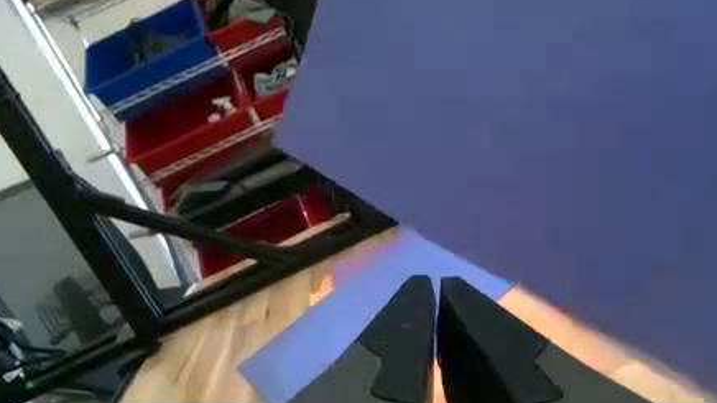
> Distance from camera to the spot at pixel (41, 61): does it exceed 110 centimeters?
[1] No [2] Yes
2
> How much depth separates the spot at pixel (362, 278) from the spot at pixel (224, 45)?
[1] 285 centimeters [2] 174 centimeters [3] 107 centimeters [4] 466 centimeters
2
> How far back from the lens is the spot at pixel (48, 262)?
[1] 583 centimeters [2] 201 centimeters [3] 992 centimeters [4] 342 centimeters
2
